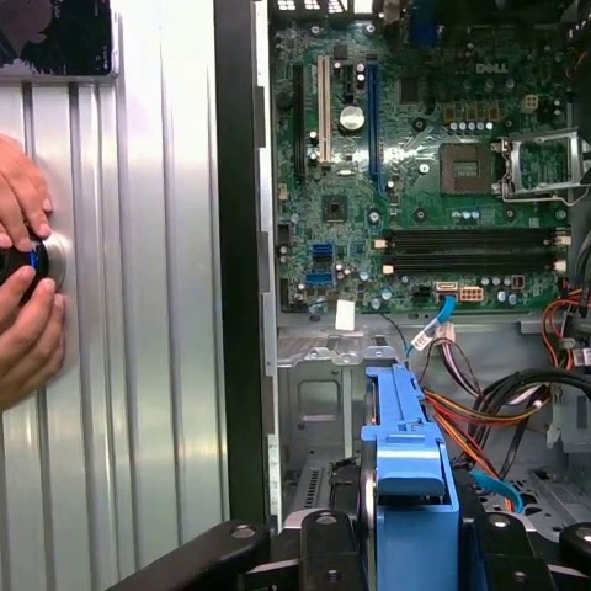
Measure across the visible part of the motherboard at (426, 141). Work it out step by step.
Real span ≈ 23.0 cm
Edge pixels: (426, 28), (426, 309)
Apparent span = 309 - 28 = 281 px
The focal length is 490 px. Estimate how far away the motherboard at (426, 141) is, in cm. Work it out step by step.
Depth = focal length · real span / apparent span = 490 · 23.0 / 281 = 40.1 cm
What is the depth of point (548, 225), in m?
0.408
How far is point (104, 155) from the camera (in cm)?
41.8
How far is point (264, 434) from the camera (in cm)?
25.7
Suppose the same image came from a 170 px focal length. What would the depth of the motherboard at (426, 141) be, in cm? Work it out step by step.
Depth = focal length · real span / apparent span = 170 · 23.0 / 281 = 13.9 cm
